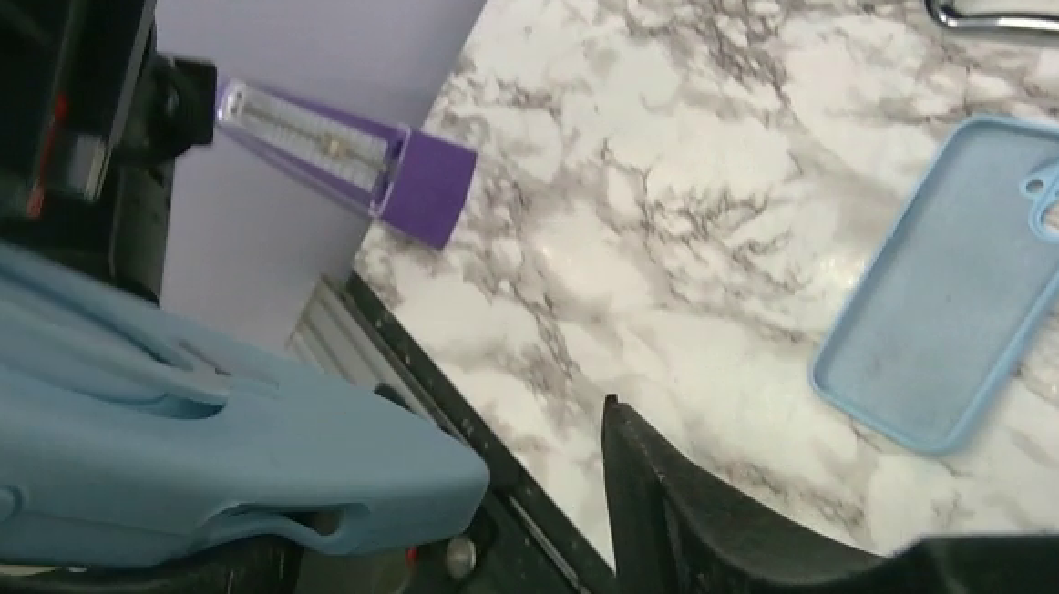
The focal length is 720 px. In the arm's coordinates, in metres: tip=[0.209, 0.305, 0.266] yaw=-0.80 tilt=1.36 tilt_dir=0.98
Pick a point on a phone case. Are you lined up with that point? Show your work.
Phone case: pixel (941, 319)
Where the gripper would land if lowered vertically: (900, 530)
Error right in the image ≈ 0.038 m
Error up in the image ≈ 0.088 m
Image right, in the arm's axes = (cos(yaw), sin(yaw)) = (cos(-0.80), sin(-0.80)) = (0.697, -0.717)
Image up, in the arm's axes = (-sin(yaw), cos(yaw)) = (0.717, 0.697)
Move = error right × image right + error up × image up = 0.038 × (0.697, -0.717) + 0.088 × (0.717, 0.697) = (0.090, 0.034) m
New position = tip + move = (0.209, 0.305) + (0.090, 0.034) = (0.299, 0.339) m
Length of the move = √(0.090² + 0.034²) = 0.096 m
Lined up (within 0.02 m)? 0.096 ≥ 0.02, so no
